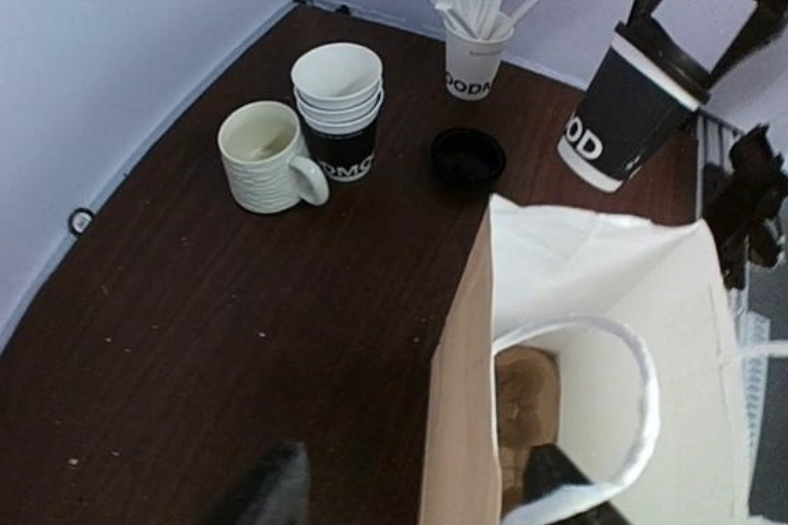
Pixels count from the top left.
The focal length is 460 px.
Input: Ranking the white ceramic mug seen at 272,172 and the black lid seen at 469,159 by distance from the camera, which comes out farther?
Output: the black lid
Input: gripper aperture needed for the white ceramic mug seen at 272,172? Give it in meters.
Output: approx. 0.087 meters
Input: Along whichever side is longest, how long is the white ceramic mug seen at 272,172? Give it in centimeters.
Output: approx. 12.3 centimeters
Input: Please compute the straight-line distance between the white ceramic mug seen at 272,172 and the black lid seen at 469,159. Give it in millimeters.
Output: approx. 237 millimeters
